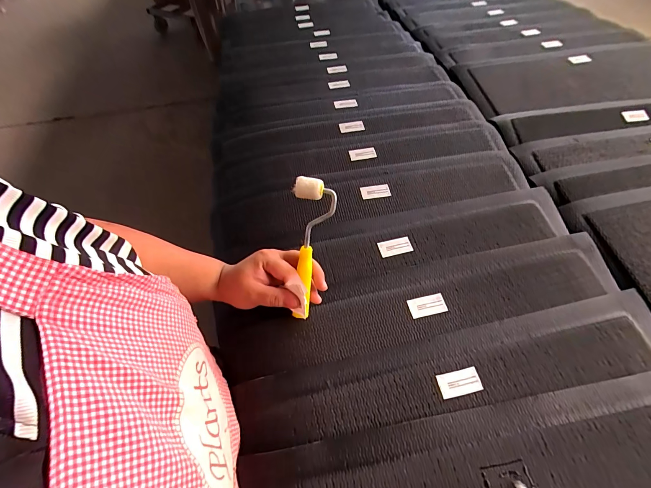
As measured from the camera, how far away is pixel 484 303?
43.7cm

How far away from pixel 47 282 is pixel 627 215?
0.756 meters

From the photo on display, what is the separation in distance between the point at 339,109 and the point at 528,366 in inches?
23.07

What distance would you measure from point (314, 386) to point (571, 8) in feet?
4.472

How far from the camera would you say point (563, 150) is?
63.2 centimetres

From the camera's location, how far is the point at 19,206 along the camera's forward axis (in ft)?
0.805

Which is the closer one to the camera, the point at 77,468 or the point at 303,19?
the point at 77,468

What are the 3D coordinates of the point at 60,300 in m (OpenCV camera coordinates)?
(-0.177, 0.038, 0.203)

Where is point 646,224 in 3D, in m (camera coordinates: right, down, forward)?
(0.508, -0.032, 0.523)

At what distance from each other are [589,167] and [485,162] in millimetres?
194

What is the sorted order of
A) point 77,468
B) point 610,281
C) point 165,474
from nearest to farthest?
point 77,468, point 165,474, point 610,281

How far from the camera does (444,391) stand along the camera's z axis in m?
0.376

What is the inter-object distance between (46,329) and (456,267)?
456mm

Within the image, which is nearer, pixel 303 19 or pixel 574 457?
pixel 574 457

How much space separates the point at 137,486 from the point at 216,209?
42.8 centimetres

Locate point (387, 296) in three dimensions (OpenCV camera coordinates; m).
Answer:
(0.085, 0.073, 0.441)

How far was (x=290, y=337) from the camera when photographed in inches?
16.01

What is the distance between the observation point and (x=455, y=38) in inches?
34.87

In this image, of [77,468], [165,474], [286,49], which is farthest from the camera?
[286,49]

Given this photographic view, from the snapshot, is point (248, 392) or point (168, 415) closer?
point (168, 415)

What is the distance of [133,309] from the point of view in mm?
249

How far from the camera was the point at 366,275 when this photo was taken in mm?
463

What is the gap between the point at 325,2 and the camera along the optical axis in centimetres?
134.8
